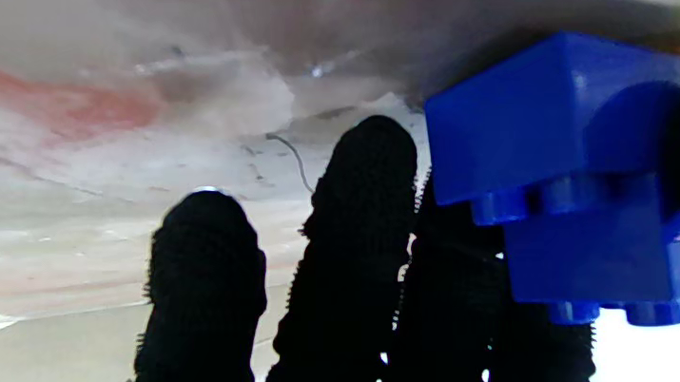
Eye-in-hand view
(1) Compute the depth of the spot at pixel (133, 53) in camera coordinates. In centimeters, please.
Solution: 6.8 cm.
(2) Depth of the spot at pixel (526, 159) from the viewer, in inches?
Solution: 2.9 in.
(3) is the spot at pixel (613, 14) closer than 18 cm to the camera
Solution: Yes.
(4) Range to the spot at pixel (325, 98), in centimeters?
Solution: 8.7 cm.
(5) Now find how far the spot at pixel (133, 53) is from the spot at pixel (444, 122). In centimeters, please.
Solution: 4.7 cm.
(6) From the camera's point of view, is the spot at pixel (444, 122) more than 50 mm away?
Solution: Yes.
